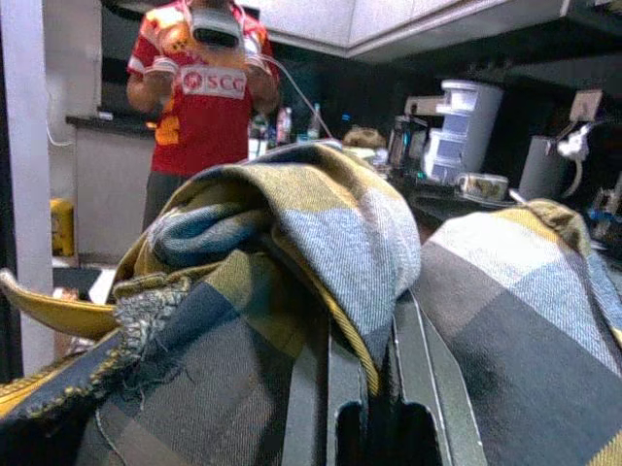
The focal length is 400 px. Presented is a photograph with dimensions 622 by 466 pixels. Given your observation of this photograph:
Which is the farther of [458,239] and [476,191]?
[476,191]

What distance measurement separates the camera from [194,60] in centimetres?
109.1

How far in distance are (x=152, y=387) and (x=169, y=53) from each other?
1.168 m

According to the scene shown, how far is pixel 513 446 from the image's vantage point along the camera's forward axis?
0.074 m

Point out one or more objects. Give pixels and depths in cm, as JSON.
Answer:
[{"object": "frayed hem", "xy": [146, 312], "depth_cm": 9.3}, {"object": "red shirt", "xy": [204, 97], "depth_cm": 111.6}]

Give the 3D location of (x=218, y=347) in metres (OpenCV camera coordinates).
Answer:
(-0.022, 0.026, 0.091)

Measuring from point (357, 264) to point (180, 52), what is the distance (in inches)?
46.10

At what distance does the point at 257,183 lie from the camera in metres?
0.096

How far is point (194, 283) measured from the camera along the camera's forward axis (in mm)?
99

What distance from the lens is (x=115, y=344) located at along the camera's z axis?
8.8 cm

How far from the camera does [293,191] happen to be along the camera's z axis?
0.094 m

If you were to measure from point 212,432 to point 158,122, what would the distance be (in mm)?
1208

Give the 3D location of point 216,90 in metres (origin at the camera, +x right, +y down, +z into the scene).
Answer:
(-0.278, -0.401, 1.118)

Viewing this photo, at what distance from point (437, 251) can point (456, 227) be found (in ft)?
0.059

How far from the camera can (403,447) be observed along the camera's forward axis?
0.228 feet

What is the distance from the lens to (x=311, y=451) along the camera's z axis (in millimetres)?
61

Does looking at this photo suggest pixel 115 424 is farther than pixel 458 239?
No

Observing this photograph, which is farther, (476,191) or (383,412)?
(476,191)
